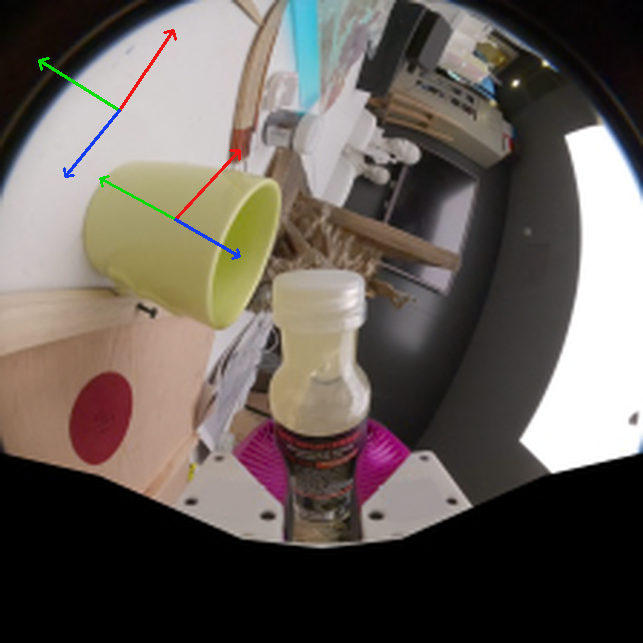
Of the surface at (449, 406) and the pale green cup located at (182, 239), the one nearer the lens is the pale green cup located at (182, 239).
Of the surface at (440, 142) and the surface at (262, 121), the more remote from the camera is the surface at (440, 142).
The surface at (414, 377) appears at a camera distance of 2.62 metres.
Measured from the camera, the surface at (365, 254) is 0.54 metres away.
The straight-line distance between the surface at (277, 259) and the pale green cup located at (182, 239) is 0.32 metres.
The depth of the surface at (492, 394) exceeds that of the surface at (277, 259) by 1.49 metres.
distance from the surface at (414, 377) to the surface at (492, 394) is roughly 0.93 metres
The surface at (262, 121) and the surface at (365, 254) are 0.38 metres apart.
